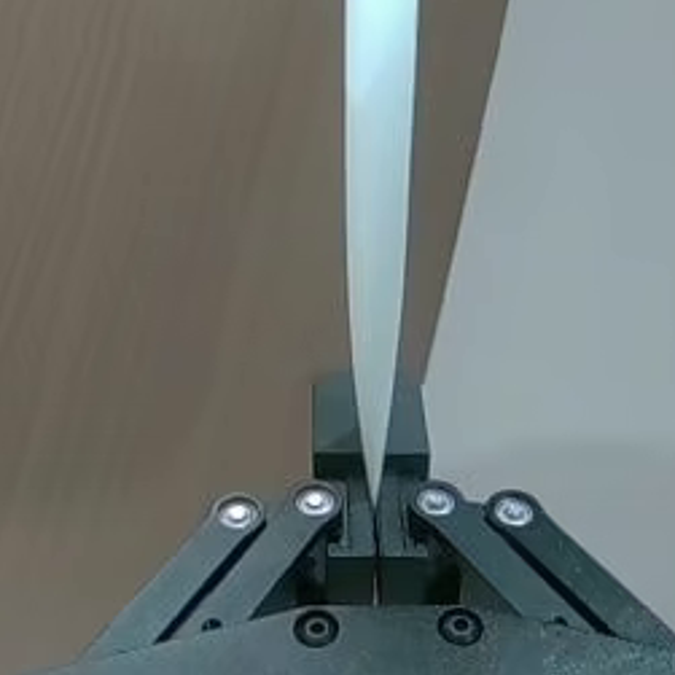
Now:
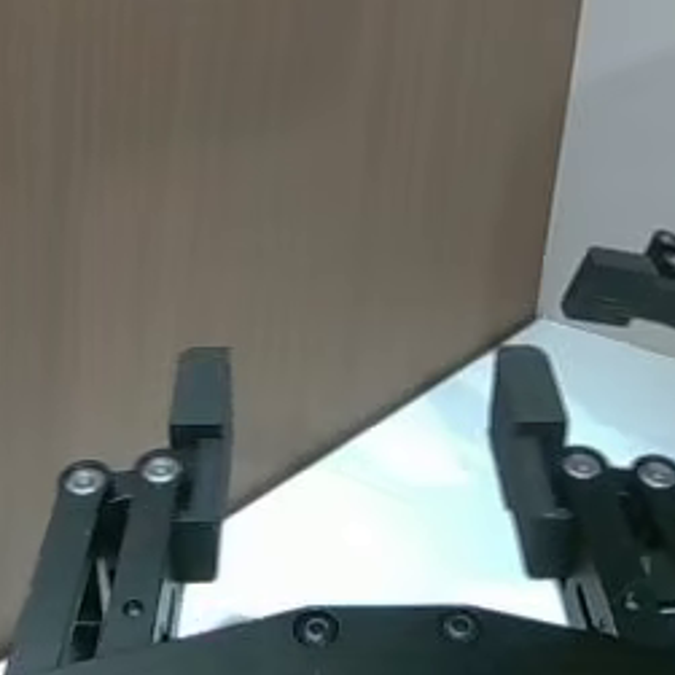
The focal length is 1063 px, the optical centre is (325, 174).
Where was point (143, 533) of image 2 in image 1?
on the gripper
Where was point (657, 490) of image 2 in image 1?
on the gripper
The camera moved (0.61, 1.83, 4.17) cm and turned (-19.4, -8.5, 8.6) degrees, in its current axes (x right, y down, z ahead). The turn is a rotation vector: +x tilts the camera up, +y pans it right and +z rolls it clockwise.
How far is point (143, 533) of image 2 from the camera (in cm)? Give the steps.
Match in image 1: it moves with the camera, so can't triangulate
Depth by eye ~ 15.2 cm
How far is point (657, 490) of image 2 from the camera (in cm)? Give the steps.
Match in image 1: it moves with the camera, so can't triangulate
Depth by eye ~ 15.6 cm
